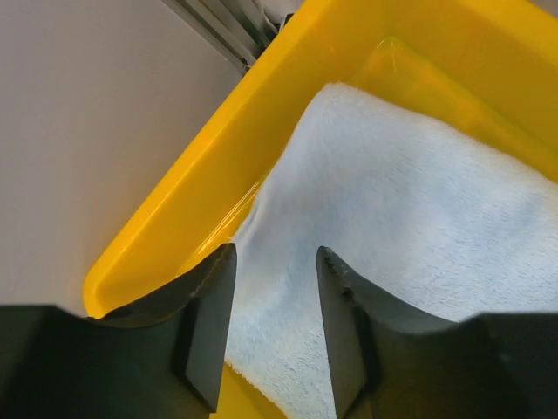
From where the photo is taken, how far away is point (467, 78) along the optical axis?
0.160m

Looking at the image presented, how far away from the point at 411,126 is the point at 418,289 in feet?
0.268

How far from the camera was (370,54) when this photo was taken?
0.626 feet

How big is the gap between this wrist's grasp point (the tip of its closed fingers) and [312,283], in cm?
4.6

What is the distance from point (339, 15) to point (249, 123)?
0.211 feet

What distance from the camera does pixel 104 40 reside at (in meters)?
0.171

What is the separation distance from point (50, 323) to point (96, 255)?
0.190m

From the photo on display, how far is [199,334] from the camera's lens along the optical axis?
0.079 meters

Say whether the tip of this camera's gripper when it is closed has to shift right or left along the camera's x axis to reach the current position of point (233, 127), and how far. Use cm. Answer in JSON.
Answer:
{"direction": "left", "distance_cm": 2.1}

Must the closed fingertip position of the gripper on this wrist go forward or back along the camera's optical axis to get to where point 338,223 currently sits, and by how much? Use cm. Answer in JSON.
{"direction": "forward", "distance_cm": 3.1}

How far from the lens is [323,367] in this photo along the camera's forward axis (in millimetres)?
183

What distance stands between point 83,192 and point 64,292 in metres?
0.058

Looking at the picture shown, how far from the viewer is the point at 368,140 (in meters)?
0.173

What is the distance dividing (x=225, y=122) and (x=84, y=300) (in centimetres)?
13.1

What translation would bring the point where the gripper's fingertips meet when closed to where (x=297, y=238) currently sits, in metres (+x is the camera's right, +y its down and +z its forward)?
(0.011, -0.005, 0.038)

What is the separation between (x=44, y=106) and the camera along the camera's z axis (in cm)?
15.5

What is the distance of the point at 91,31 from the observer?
0.165 metres

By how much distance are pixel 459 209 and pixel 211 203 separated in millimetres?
134

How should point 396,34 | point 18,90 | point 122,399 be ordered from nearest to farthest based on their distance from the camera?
point 122,399 → point 18,90 → point 396,34

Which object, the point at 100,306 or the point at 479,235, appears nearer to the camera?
the point at 479,235

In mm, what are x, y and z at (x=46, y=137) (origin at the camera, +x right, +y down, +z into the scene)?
(-110, -36, 159)

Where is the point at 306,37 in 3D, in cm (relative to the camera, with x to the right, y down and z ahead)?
(1.2, -7.9, 15.3)

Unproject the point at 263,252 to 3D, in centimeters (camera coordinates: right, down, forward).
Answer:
(-0.9, 2.3, 19.3)

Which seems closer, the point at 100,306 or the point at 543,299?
the point at 543,299

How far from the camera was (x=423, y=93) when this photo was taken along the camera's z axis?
0.605 feet

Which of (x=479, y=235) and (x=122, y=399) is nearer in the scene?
(x=122, y=399)

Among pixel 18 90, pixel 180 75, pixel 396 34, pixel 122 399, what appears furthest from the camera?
pixel 180 75
